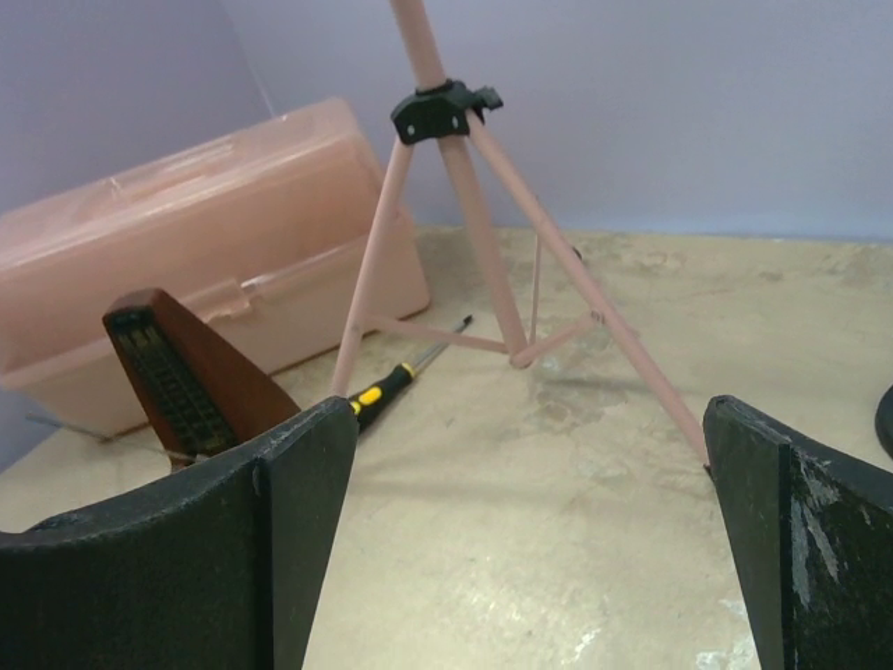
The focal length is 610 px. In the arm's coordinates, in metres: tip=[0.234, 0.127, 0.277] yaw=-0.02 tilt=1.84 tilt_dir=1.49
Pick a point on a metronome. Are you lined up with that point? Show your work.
Metronome: at (214, 401)
Spot straight below the gripper: below the image
Error right in the image ≈ -0.285 m
Error up in the image ≈ 0.235 m
Image right, in the arm's axes = (cos(yaw), sin(yaw)) = (cos(-0.02), sin(-0.02)) = (1.000, -0.020)
Image up, in the arm's axes = (-sin(yaw), cos(yaw)) = (0.020, 1.000)
Move = error right × image right + error up × image up = -0.285 × (1.000, -0.020) + 0.235 × (0.020, 1.000) = (-0.280, 0.241) m
Target = tip + move = (0.234, 0.127) + (-0.280, 0.241) = (-0.046, 0.368) m
Distance to move = √((-0.280)² + 0.241²) = 0.369 m
Lined up (within 0.02 m)? 0.369 ≥ 0.02, so no
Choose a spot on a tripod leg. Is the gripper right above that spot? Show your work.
Tripod leg: at (403, 152)
Spot straight below the gripper: below the image
Error right in the image ≈ -0.093 m
Error up in the image ≈ 0.290 m
Image right, in the arm's axes = (cos(yaw), sin(yaw)) = (cos(-0.02), sin(-0.02)) = (1.000, -0.020)
Image up, in the arm's axes = (-sin(yaw), cos(yaw)) = (0.020, 1.000)
Move = error right × image right + error up × image up = -0.093 × (1.000, -0.020) + 0.290 × (0.020, 1.000) = (-0.087, 0.292) m
Target = tip + move = (0.234, 0.127) + (-0.087, 0.292) = (0.147, 0.419) m
Distance to move = √((-0.087)² + 0.292²) = 0.305 m
Lined up (within 0.02 m)? 0.305 ≥ 0.02, so no
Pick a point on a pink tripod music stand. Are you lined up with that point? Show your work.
Pink tripod music stand: at (440, 112)
Spot straight below the gripper: below the image
Error right in the image ≈ -0.059 m
Error up in the image ≈ 0.284 m
Image right, in the arm's axes = (cos(yaw), sin(yaw)) = (cos(-0.02), sin(-0.02)) = (1.000, -0.020)
Image up, in the arm's axes = (-sin(yaw), cos(yaw)) = (0.020, 1.000)
Move = error right × image right + error up × image up = -0.059 × (1.000, -0.020) + 0.284 × (0.020, 1.000) = (-0.053, 0.285) m
Target = tip + move = (0.234, 0.127) + (-0.053, 0.285) = (0.181, 0.412) m
Distance to move = √((-0.053)² + 0.285²) = 0.290 m
Lined up (within 0.02 m)? 0.290 ≥ 0.02, so no
